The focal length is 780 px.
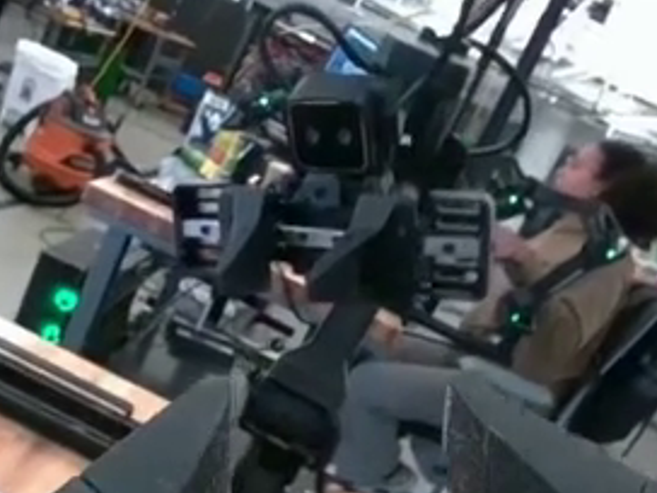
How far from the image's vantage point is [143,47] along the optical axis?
5.38m

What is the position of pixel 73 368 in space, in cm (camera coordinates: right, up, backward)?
(-28.9, -13.8, -86.3)

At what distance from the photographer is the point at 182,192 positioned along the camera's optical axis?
47.1cm

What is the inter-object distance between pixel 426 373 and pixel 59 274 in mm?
1076

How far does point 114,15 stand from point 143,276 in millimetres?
3722

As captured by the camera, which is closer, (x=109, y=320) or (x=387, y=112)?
(x=387, y=112)

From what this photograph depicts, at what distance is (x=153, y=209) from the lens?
181.0 cm

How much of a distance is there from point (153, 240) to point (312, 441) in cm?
115.2

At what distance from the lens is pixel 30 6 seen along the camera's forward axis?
5.42 metres

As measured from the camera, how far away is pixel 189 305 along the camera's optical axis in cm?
282.0

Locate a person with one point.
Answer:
(600, 286)

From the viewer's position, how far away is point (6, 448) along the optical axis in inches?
26.51

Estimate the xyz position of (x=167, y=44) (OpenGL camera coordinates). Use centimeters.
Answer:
(-110.4, 137.5, -534.5)

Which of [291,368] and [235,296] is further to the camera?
[291,368]

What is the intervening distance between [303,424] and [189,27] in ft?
16.48

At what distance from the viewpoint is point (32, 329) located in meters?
2.21

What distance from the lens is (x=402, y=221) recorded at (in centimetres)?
41.4

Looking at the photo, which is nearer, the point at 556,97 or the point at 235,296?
the point at 235,296
